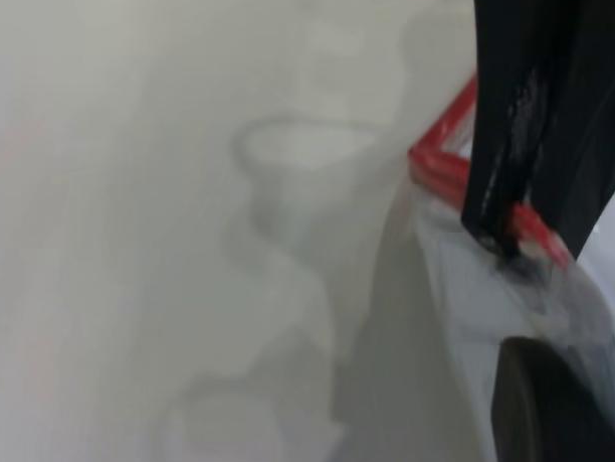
(1) How far is point [220, 400] to point [236, 309]?
[1] 0.7 centimeters
[2] 2.3 centimeters
[3] 4.0 centimeters
[4] 1.3 centimeters
Solution: 3
(2) Let me know how far beyond point [220, 400] point [191, 259] sits along the viewing direction.
[1] 7.1 centimeters
[2] 3.7 centimeters
Solution: 2
(3) Please tell me whether point [269, 142] or point [236, 309] is farther from the camera.
[1] point [236, 309]
[2] point [269, 142]
Solution: 2
(4) how far point [244, 393] from point [191, 259]
[1] 6.8 centimeters
[2] 13.4 centimeters
Solution: 1
